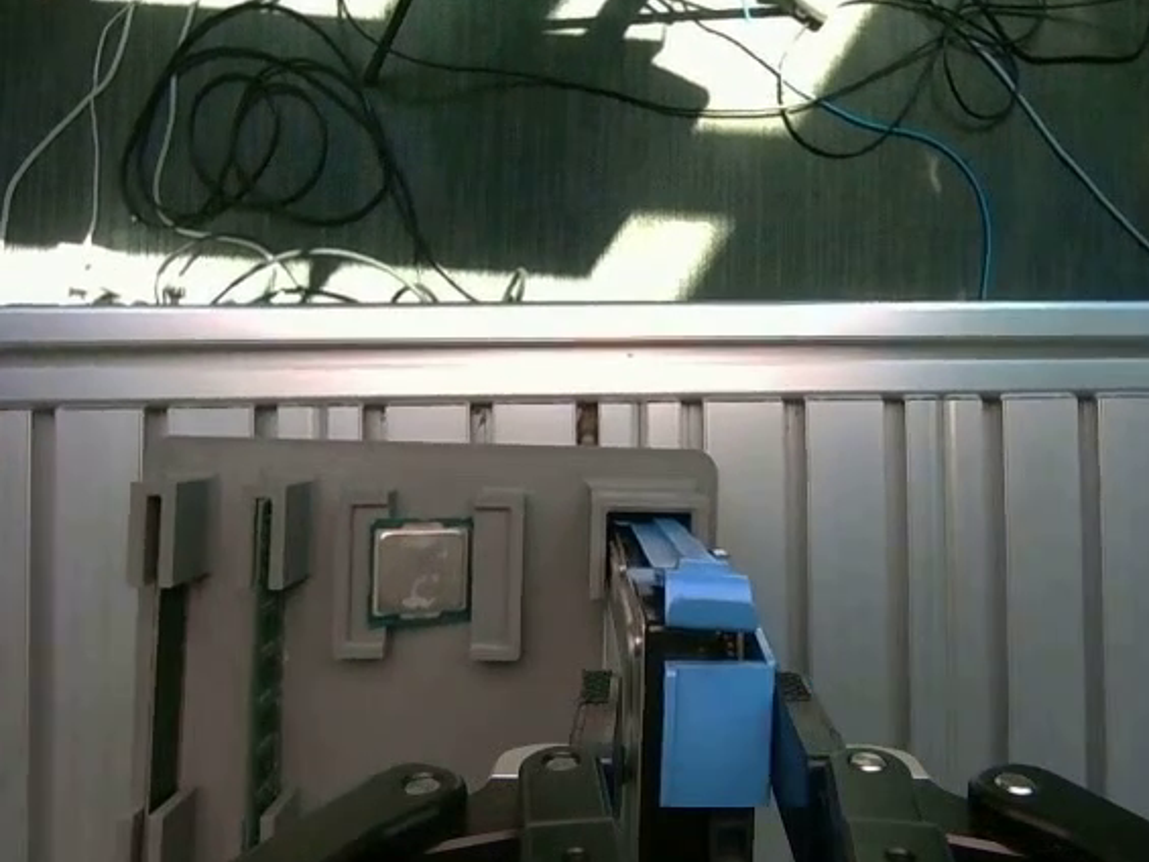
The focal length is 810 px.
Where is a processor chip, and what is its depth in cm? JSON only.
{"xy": [417, 570], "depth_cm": 28.4}
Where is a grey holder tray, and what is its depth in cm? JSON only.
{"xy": [247, 476], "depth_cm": 28.9}
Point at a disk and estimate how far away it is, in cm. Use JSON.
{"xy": [682, 600], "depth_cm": 15.7}
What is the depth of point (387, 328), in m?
0.305
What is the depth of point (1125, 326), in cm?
32.1
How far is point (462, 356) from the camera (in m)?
0.307
